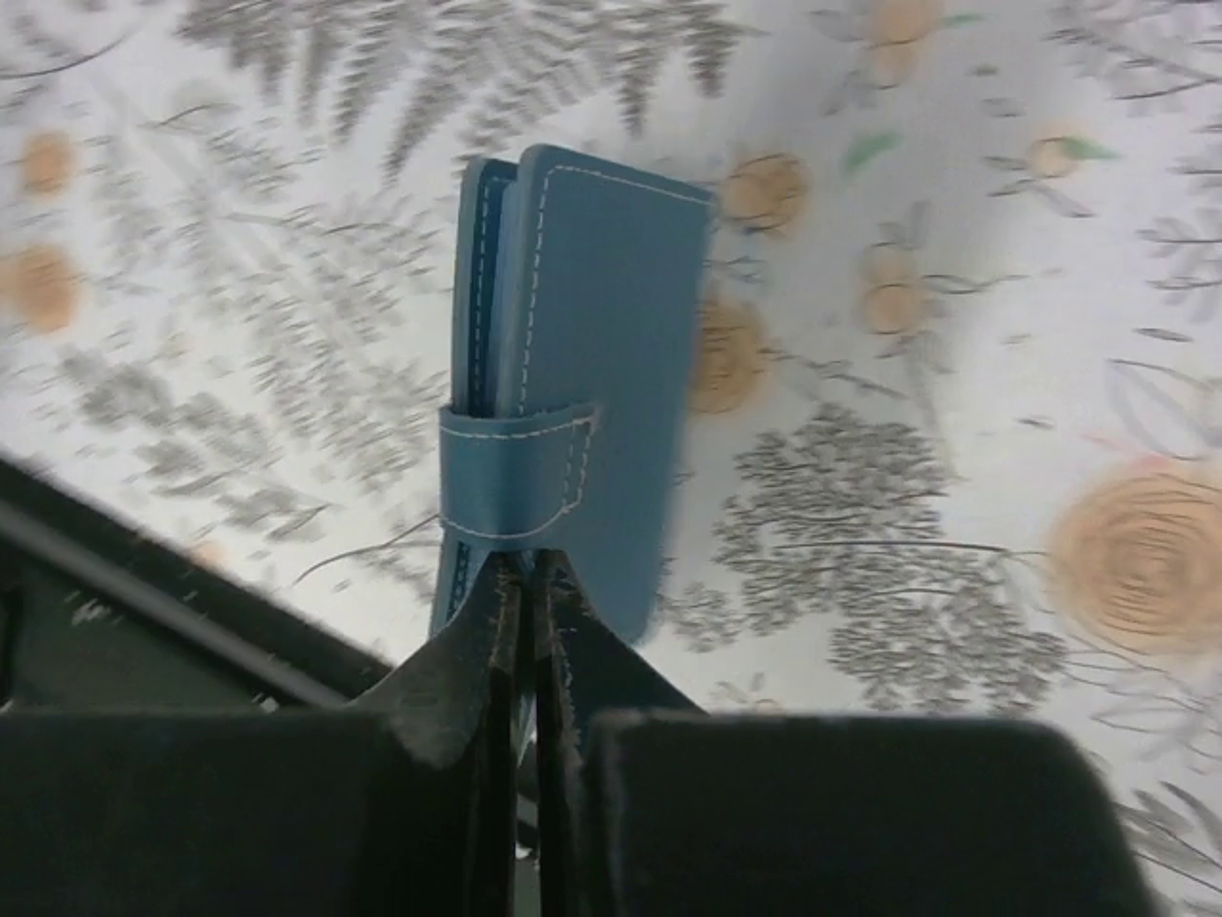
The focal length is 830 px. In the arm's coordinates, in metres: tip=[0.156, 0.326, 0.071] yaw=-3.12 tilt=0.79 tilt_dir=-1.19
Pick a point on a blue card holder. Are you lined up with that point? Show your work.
Blue card holder: at (585, 230)
Where the gripper would land, going straight down: (623, 502)
Error right in the picture ≈ 0.010 m (as if seen from straight overhead; perspective puts the point's pixel left of the landing spot)
Error up in the picture ≈ 0.059 m
Picture right, in the arm's axes = (cos(yaw), sin(yaw)) = (cos(-3.12), sin(-3.12)) = (-1.000, -0.022)
Picture up, in the arm's axes = (-sin(yaw), cos(yaw)) = (0.022, -1.000)
Move = error right × picture right + error up × picture up = 0.010 × (-1.000, -0.022) + 0.059 × (0.022, -1.000) = (-0.009, -0.059) m
New position = tip + move = (0.156, 0.326) + (-0.009, -0.059) = (0.147, 0.267) m
Length of the move = √((-0.009)² + (-0.059)²) = 0.060 m
Lined up (within 0.02 m)? 0.060 ≥ 0.02, so no
